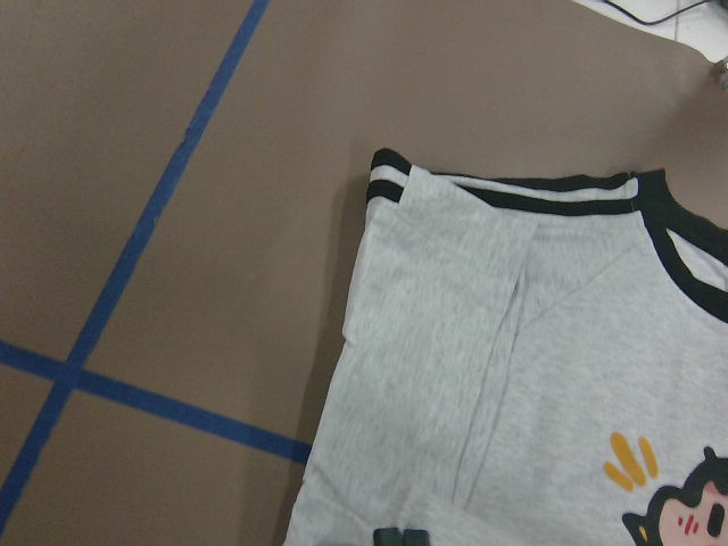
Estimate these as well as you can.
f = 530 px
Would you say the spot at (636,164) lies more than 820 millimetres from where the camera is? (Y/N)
N.
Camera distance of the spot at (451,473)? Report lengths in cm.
Roughly 28.9 centimetres.
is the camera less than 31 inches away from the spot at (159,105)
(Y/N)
Y.
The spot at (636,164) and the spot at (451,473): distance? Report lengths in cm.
Roughly 27.3 centimetres.
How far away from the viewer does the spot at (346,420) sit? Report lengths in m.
Roughly 0.281 metres.
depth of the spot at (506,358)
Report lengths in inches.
Roughly 12.6 inches.
